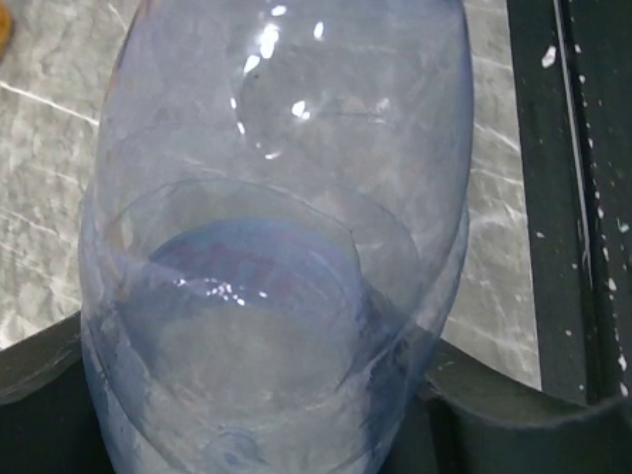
the spot at column 381, row 158 camera depth: 12.5 inches
sensor-to-spot at column 178, row 442 distance: 3.5 inches
the spot at column 507, row 121 depth from viewpoint: 12.8 inches
the spot at column 351, row 74 depth value: 13.2 inches
sensor-to-spot at column 440, row 409 distance: 2.9 inches
the spot at column 564, row 270 to the spot at column 507, row 121 straight line: 3.5 inches
farther of the spot at column 425, row 19 and the spot at column 564, row 270: the spot at column 425, row 19
line length the spot at column 425, row 19 to the spot at column 178, row 442: 12.9 inches
